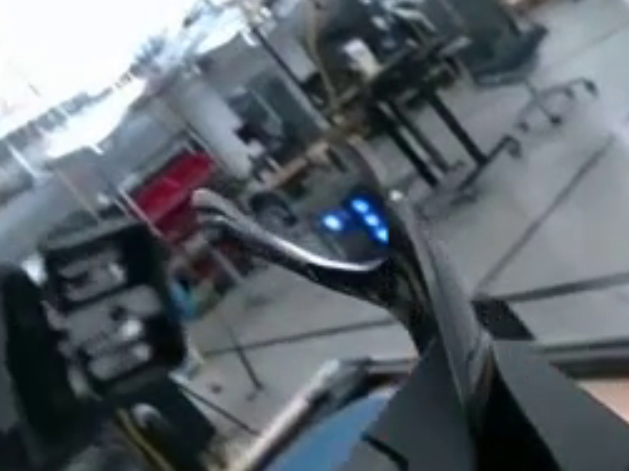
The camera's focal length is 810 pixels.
Question: I need the actual distance from pixel x=364, y=68 to pixel x=384, y=66, not the on-screen one.
Answer: 0.13 m

Question: Please give distance of pixel x=479, y=58 from pixel x=437, y=81.
Answer: 0.32 m

Question: Estimate depth: pixel x=462, y=106.
Answer: 5.33 m

Question: Work out how far pixel x=437, y=81 is from the camera's viewpoint.
Answer: 5.16 m

